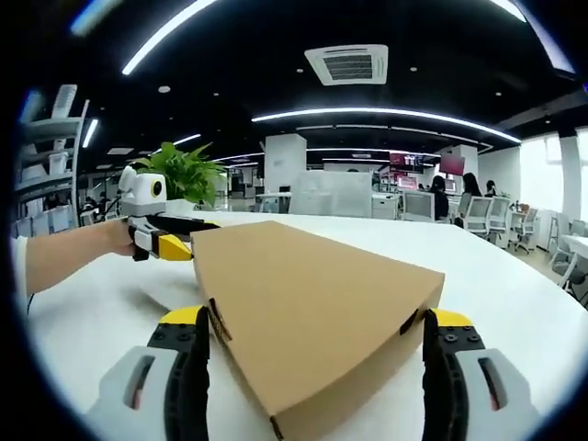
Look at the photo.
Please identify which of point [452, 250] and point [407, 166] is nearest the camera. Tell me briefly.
The nearer one is point [452, 250].

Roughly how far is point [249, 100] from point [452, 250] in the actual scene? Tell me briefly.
Somewhere around 3.65 metres.

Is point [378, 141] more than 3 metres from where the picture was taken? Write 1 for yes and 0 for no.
1

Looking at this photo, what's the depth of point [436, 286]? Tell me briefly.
It's 0.11 metres away.

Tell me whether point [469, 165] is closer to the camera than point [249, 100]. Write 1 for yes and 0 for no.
0

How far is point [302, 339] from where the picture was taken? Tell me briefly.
0.08 metres.

